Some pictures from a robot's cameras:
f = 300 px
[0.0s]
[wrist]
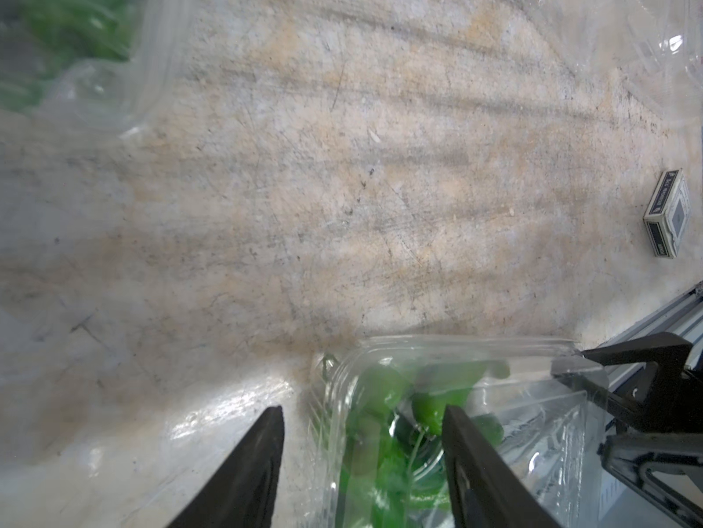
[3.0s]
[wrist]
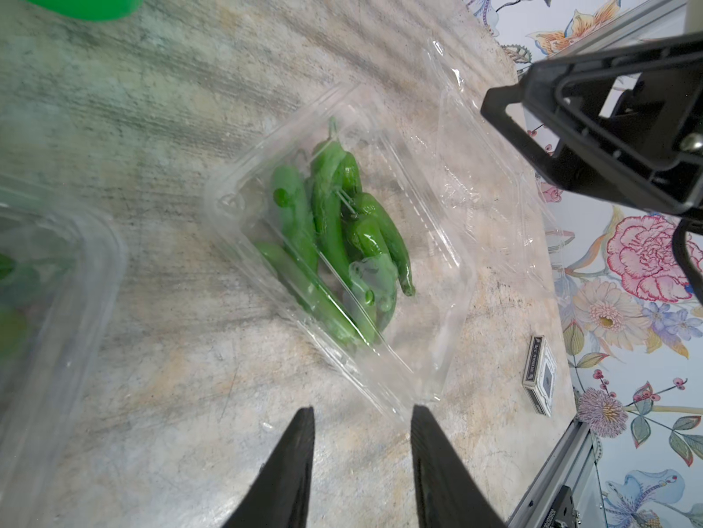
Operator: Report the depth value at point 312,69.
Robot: about 24.1 cm
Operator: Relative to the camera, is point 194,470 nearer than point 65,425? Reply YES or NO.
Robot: NO
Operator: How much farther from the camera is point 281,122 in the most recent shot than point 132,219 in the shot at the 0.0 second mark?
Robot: 9.4 cm
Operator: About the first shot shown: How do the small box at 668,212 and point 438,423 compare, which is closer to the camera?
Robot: point 438,423
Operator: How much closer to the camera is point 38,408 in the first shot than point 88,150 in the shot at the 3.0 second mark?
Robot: 3.1 cm
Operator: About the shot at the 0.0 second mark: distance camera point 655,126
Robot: about 36.0 cm
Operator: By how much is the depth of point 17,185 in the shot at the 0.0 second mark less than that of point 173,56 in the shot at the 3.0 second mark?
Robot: 6.6 cm
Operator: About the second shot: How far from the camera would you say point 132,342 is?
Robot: about 14.5 cm
